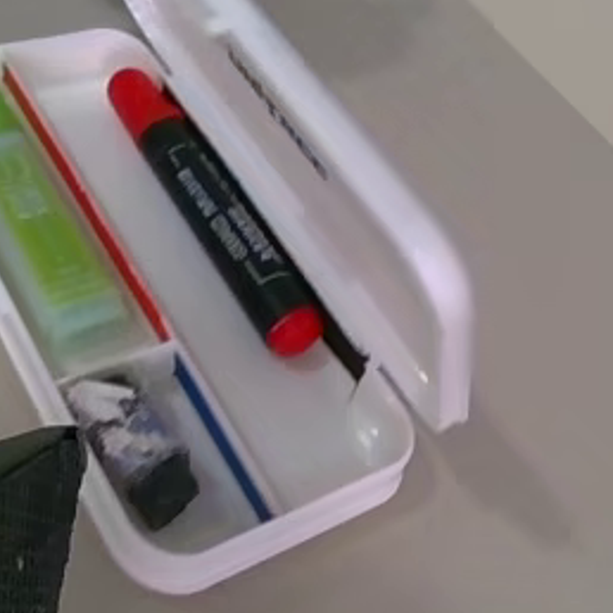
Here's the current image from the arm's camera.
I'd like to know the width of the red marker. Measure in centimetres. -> Maybe 1.7 centimetres.
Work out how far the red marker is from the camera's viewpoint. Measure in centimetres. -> That's 25.6 centimetres.
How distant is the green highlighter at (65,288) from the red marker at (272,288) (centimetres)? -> Roughly 5.5 centimetres in a straight line.
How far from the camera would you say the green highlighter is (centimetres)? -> Approximately 24.7 centimetres.
